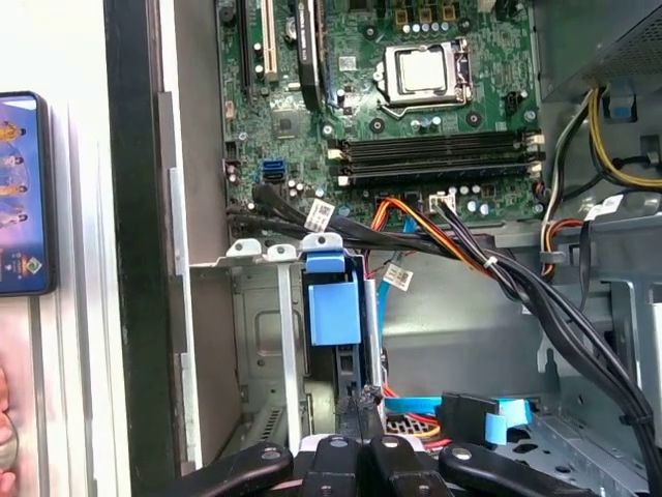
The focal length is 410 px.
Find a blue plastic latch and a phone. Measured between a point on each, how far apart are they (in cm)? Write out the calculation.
Blue plastic latch: pixel (334, 300), depth ≈ 17.5 cm
Phone: pixel (28, 273), depth ≈ 32.8 cm
Offset across the image ≈ 24.7 cm
Depth offset = 32.8 - 17.5 = 15.3 cm
Straight-line distance = sqrt(offset across the image^2 + depth offset^2) = sqrt(24.7^2 + 15.3^2) = 29.1 cm
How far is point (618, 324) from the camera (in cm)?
30.9
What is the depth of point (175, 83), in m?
0.169
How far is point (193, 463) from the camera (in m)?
0.165
